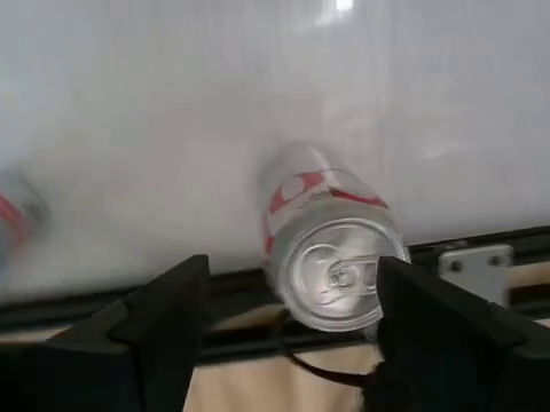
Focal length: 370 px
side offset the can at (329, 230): 0.02 meters right
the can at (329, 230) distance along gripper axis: 0.05 meters
